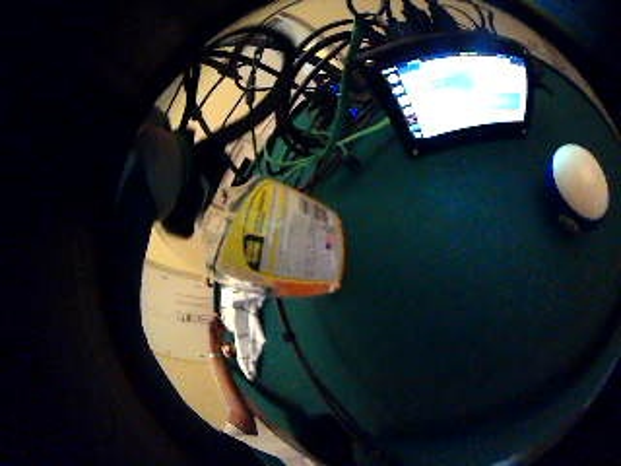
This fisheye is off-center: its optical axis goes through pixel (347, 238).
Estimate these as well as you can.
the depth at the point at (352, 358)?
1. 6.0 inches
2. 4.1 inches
2. 4.1 inches
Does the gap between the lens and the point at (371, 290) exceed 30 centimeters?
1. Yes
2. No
2. No
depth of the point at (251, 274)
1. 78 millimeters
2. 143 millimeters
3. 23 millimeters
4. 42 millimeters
1. 78 millimeters
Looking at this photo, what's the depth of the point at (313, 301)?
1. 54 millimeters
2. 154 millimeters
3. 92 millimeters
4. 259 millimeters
2. 154 millimeters
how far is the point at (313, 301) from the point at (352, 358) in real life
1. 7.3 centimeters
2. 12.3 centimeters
1. 7.3 centimeters
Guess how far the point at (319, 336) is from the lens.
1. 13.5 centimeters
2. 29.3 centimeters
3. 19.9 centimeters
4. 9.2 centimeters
1. 13.5 centimeters
